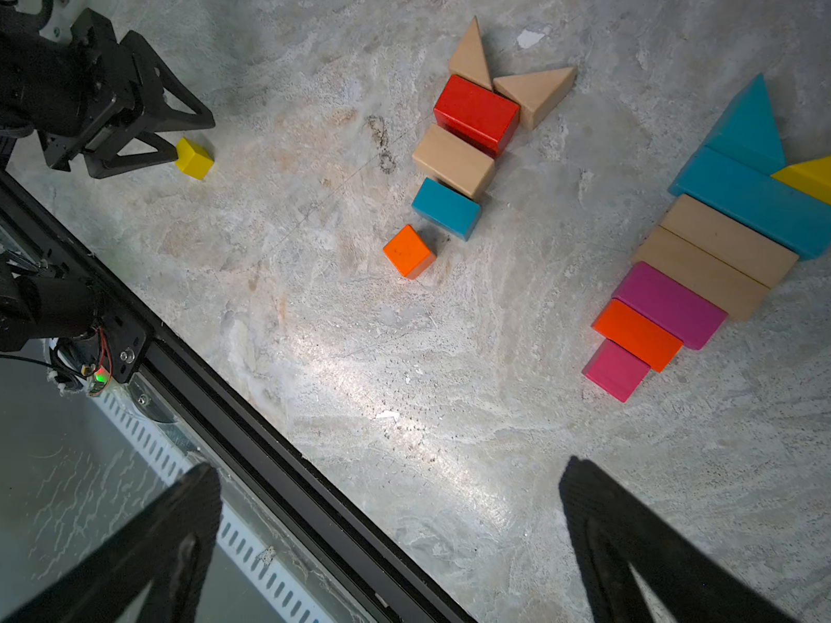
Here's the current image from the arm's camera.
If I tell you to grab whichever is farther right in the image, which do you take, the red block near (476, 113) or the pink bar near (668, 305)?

the pink bar

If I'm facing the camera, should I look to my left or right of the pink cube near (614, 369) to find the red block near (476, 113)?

right

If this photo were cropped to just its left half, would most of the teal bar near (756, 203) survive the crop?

no

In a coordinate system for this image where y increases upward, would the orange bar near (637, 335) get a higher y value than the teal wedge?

no

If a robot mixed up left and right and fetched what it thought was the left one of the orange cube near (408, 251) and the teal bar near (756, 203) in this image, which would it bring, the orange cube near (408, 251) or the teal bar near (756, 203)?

the teal bar

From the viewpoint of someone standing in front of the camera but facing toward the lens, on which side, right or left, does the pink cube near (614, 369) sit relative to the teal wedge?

right

